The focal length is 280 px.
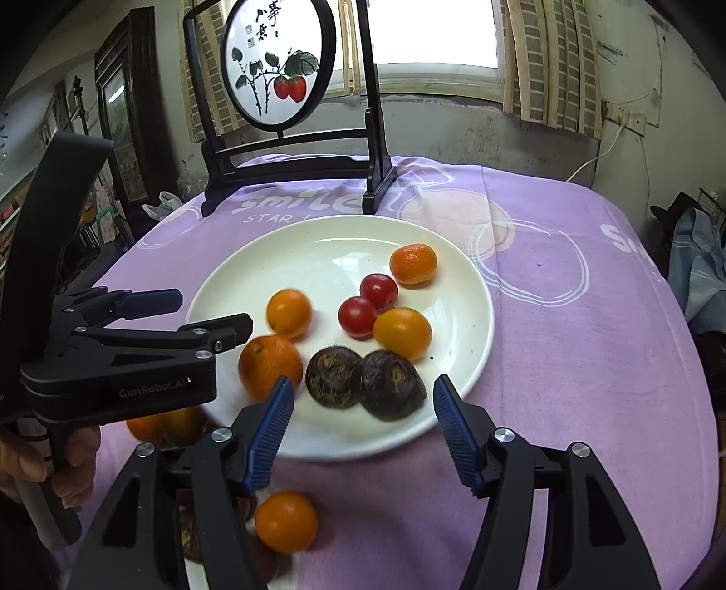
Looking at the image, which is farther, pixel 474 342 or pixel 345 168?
pixel 345 168

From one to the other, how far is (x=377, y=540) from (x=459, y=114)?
106.2 cm

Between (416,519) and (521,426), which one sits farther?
(521,426)

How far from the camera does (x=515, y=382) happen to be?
0.18 meters

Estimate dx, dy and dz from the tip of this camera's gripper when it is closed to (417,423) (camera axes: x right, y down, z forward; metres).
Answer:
(0.027, 0.025, 0.010)

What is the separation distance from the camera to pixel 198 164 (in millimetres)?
1171

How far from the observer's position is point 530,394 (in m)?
0.17

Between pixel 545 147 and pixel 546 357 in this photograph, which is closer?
pixel 546 357

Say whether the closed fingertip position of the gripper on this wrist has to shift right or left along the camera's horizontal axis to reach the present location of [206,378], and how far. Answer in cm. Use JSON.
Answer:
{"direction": "left", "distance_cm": 6.3}

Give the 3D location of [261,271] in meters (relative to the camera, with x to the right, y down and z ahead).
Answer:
(-0.108, -0.039, 0.279)

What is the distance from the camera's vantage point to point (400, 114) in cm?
81.3

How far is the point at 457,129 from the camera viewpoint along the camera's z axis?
2.595 feet

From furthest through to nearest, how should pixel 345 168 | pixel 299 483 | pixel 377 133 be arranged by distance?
pixel 345 168 → pixel 377 133 → pixel 299 483

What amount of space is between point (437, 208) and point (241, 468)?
360 mm

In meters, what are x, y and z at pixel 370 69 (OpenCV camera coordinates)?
(0.008, -0.326, 0.277)

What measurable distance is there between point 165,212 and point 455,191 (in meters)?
1.25

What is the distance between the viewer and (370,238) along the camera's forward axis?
292 mm

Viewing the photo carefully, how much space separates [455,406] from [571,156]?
3.505 ft

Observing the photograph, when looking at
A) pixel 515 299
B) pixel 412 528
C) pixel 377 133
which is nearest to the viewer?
pixel 412 528

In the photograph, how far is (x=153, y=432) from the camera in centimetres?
15.0

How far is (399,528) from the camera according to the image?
12.2cm

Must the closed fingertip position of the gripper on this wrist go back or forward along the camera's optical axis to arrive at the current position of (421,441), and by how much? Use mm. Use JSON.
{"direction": "forward", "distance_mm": 31}

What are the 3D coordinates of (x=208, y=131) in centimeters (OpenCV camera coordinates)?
(-30.6, -34.8, 40.4)

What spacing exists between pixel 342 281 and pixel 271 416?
188 mm

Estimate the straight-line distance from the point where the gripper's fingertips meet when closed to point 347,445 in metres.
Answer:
0.04

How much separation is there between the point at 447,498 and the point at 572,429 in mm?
100

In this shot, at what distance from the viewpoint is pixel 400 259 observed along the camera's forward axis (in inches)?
9.37
